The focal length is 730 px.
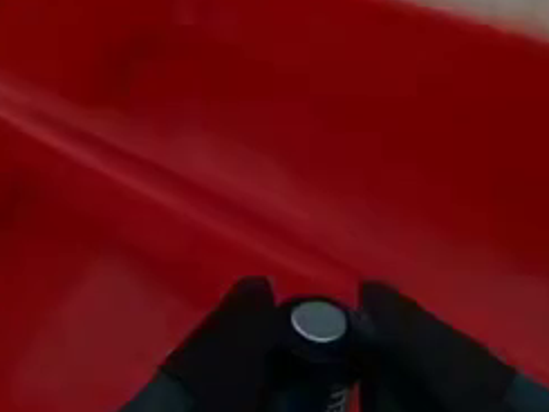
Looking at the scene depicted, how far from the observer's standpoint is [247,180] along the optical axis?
343 millimetres

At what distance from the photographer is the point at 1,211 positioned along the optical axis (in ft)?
1.14

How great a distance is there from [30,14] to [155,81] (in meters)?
0.08

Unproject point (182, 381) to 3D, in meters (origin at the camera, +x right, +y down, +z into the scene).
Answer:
(-0.009, 0.017, 0.071)

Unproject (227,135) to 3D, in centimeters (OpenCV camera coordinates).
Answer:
(-2.4, -3.5, 35.7)

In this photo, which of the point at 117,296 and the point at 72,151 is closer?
the point at 72,151

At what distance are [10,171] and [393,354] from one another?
295mm

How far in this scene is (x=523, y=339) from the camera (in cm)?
28.4

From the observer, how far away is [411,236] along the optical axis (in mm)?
313

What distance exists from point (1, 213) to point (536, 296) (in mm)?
246

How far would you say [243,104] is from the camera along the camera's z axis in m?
0.36

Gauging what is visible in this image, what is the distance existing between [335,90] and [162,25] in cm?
10.7

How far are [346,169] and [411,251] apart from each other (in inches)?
1.98

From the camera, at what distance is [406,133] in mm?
321

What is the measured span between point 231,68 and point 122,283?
12.2 cm

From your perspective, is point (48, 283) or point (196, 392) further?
point (48, 283)

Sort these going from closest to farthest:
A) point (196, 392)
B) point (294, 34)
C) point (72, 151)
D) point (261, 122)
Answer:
point (196, 392) → point (72, 151) → point (294, 34) → point (261, 122)

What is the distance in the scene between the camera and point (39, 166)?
30.8 cm

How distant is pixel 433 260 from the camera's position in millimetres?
306

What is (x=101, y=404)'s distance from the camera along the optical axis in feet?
1.00

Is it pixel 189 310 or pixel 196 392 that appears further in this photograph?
pixel 189 310

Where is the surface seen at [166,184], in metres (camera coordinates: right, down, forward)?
(-0.037, -0.007, 0.247)

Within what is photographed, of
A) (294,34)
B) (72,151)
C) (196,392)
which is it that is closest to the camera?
(196,392)
